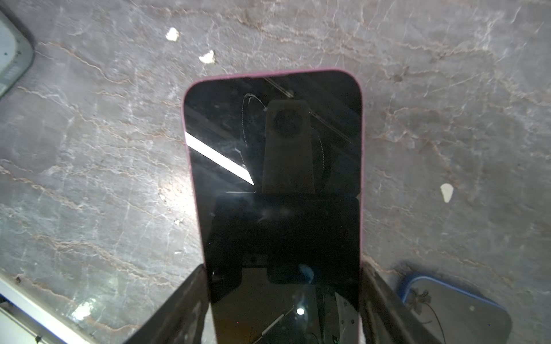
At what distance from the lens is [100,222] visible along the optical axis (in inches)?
5.54

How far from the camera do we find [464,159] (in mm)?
137

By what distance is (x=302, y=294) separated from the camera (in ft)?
0.288

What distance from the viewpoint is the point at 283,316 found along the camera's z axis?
0.088 m

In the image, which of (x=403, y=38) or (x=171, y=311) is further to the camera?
(x=403, y=38)

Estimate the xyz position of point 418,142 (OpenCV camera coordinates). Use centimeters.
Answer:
(9.6, -1.5, 13.7)

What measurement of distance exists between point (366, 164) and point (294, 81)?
88mm

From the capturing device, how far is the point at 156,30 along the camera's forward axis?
139 mm

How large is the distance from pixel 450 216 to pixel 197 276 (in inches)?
6.47

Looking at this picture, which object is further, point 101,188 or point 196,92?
point 101,188

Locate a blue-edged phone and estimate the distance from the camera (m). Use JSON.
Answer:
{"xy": [455, 310], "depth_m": 0.128}

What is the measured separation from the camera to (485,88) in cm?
13.7

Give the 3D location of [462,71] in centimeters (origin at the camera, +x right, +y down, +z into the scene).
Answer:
(12.6, -6.2, 13.7)

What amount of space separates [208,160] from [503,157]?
0.194 m

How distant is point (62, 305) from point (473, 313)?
0.285 m

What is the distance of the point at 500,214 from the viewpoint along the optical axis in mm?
137

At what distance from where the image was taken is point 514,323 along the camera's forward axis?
13.8cm
